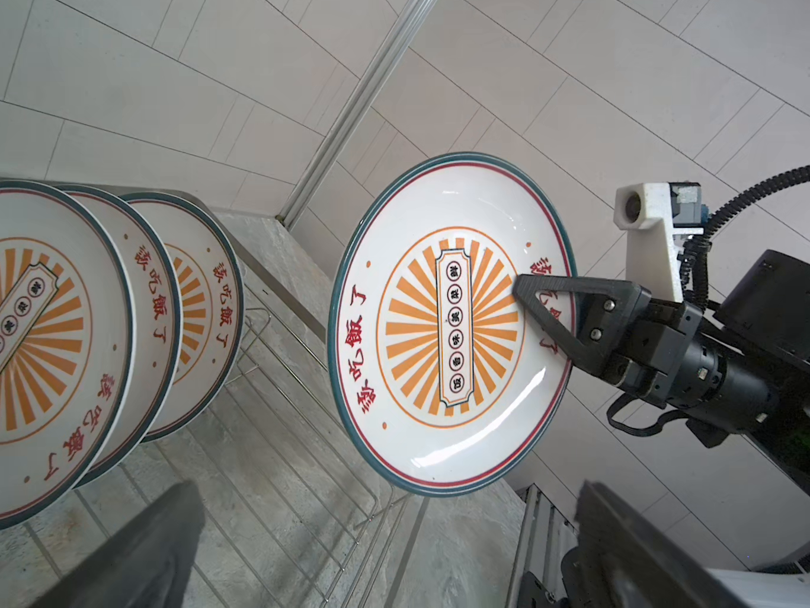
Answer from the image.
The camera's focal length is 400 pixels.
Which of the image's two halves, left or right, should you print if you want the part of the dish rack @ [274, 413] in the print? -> left
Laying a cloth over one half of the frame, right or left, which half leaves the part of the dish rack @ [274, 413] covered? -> left
